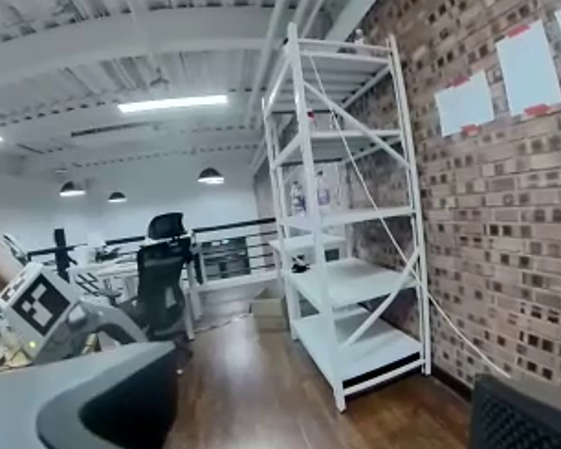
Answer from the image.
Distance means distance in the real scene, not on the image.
Input: The point at (153, 206) from the point at (224, 262), distance? Reply in plain English.
Output: I'd say 1.87 metres.
Input: What's the distance to the point at (263, 407) from the camera position? Reply in plain English.
Output: Looks like 1.45 metres.
Input: Which is the more distant of the point at (206, 167) and the point at (145, 127)? Reply in plain English.
Output: The point at (206, 167) sits farther back.
Input: distance from camera to the point at (253, 129)? Reply in plain English.
Output: The point at (253, 129) sits about 5.21 metres away.
Input: Determine the distance from the point at (263, 407) to the point at (253, 129). Reply in plain English.
Output: I get 4.76 metres.
Input: If I'm looking through this camera, how far away is the point at (132, 224)? Reply in plain English.
Output: 5.37 metres.
